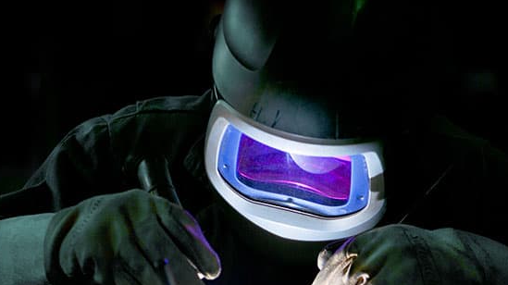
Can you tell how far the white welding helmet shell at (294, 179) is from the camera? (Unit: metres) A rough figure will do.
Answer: 1.37
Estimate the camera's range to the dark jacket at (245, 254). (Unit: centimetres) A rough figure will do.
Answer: 148
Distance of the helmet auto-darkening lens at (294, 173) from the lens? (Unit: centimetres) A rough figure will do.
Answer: 138
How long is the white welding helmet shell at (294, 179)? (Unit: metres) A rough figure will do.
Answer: 0.18
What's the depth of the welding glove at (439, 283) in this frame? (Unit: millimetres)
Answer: 1279
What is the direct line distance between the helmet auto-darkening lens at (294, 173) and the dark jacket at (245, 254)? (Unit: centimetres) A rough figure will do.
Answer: 14
